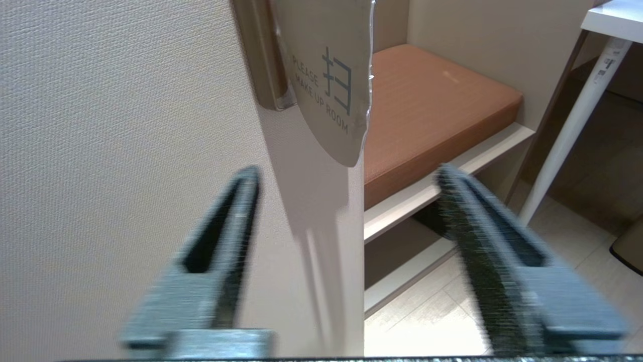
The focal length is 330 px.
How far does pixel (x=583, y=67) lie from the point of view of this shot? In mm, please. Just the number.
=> 773
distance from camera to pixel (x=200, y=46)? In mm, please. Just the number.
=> 196
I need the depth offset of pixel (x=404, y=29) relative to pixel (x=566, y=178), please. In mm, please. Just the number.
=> -202
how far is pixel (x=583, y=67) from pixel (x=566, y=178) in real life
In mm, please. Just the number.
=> 640
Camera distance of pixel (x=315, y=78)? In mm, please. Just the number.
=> 174
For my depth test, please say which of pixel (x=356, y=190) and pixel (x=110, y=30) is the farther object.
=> pixel (x=356, y=190)
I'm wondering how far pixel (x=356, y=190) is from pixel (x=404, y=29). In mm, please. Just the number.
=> 884
